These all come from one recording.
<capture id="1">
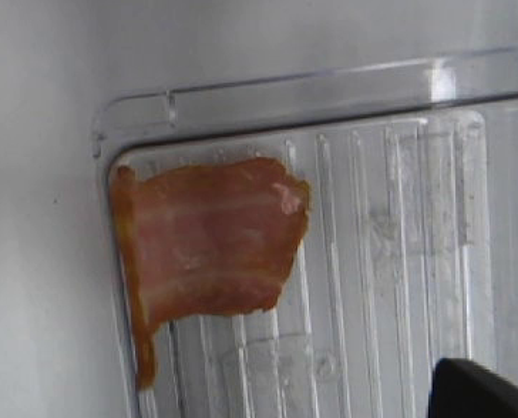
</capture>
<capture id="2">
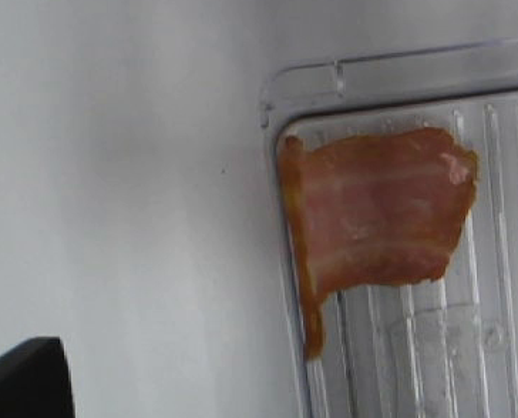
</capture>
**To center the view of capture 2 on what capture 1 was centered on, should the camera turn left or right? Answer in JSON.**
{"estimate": "right"}

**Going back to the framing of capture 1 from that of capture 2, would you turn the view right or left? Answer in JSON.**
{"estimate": "right"}

